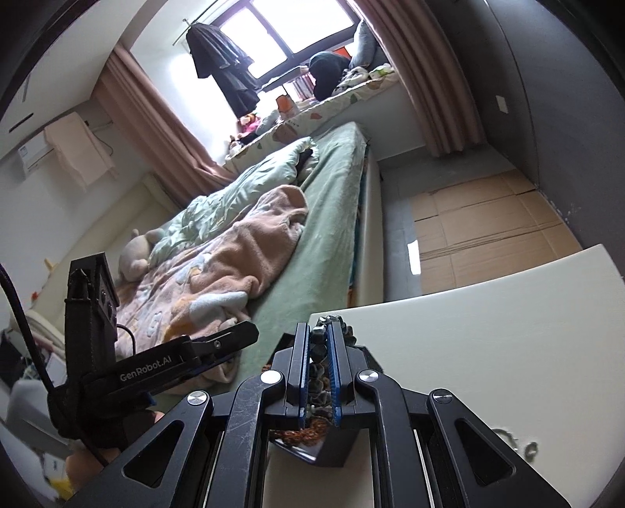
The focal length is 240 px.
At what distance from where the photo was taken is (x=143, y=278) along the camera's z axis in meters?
1.10

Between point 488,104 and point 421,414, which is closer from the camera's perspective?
point 421,414

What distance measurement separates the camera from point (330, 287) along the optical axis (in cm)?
43.5

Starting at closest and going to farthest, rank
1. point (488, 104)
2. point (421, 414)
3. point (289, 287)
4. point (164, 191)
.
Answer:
1. point (421, 414)
2. point (289, 287)
3. point (488, 104)
4. point (164, 191)

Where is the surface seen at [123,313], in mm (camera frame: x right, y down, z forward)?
(-1008, 235, 948)

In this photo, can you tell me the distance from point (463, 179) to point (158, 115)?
2.26m

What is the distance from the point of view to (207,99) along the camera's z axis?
1.79m

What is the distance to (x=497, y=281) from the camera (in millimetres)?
218

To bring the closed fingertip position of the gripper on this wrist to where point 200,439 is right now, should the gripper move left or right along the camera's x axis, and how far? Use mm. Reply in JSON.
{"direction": "left", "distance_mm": 34}

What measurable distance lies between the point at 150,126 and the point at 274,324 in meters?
2.13

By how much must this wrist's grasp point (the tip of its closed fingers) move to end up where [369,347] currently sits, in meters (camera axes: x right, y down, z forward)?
(0.060, 0.054, 0.133)

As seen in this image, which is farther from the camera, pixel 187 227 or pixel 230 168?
pixel 230 168

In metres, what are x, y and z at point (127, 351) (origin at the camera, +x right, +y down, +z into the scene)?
(-0.602, 0.262, 0.558)

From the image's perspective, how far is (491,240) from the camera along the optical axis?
2.423 ft

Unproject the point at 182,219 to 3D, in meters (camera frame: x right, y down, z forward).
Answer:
(-0.840, -0.309, 1.322)

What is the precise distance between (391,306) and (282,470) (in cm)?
23.5

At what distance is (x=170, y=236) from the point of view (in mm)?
1200

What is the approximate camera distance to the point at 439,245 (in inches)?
34.68

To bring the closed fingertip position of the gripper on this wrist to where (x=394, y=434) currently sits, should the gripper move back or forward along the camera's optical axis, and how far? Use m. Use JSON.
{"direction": "back", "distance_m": 0.078}

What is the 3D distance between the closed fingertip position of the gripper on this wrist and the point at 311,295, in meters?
0.26

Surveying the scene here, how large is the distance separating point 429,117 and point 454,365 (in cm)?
143.5

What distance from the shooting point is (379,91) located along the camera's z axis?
1167mm

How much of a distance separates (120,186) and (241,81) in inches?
58.60

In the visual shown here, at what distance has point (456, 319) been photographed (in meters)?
0.22

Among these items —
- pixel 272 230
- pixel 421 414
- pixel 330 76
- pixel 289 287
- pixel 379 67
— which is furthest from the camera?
pixel 330 76

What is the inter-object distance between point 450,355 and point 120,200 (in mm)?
2528

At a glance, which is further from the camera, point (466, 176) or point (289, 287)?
point (466, 176)
